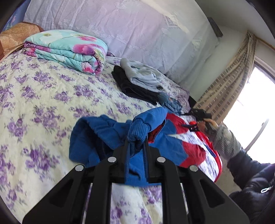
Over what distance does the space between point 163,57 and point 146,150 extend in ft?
3.12

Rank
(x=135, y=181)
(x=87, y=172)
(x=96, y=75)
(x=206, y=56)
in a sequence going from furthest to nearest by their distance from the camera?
(x=206, y=56)
(x=96, y=75)
(x=135, y=181)
(x=87, y=172)

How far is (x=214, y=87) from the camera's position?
845 mm

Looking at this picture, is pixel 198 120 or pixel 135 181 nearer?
pixel 135 181

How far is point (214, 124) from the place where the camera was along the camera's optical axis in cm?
40.6

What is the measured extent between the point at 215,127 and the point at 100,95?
50.9cm

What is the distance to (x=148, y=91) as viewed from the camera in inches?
21.65

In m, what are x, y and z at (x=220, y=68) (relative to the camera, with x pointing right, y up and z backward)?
(1.054, 0.569, -0.910)

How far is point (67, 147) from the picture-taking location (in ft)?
0.50

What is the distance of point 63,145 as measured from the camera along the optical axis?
148mm

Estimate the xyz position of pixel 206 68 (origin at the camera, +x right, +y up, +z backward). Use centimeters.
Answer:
(90.2, 58.7, -104.9)

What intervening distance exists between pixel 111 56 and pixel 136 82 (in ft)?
1.50

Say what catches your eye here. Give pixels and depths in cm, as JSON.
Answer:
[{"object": "pants", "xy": [172, 146], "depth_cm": 35.3}]

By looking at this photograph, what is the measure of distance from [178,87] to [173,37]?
53.6 cm

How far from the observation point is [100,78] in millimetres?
440

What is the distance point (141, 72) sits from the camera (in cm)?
53.2

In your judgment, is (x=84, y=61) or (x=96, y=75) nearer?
(x=84, y=61)

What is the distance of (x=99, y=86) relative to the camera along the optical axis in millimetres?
372
